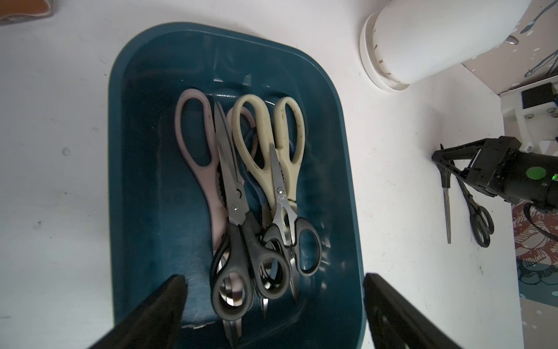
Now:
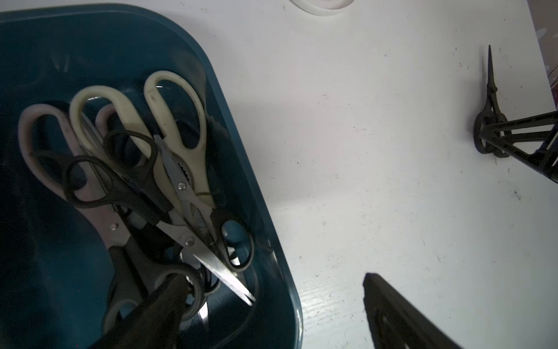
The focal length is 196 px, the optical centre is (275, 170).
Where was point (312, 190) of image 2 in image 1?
hidden
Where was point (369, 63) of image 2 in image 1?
[405, 136]
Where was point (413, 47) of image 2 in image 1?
[432, 134]
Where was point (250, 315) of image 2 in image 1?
[299, 312]
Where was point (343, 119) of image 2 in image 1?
[382, 172]
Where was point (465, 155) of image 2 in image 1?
[453, 227]
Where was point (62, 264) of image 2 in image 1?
[173, 226]
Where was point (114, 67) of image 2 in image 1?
[260, 84]
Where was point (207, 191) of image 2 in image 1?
[294, 200]
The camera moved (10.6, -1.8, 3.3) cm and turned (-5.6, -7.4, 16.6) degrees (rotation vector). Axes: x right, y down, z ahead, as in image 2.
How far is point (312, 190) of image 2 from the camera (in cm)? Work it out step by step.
In image 1: hidden, so can't triangulate
Estimated depth ≈ 21.0 cm
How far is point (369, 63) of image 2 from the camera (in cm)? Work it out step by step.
In image 1: (405, 136)
Lens distortion: small, but non-square pixels can throw off triangulation
Estimated depth ≈ 25.7 cm
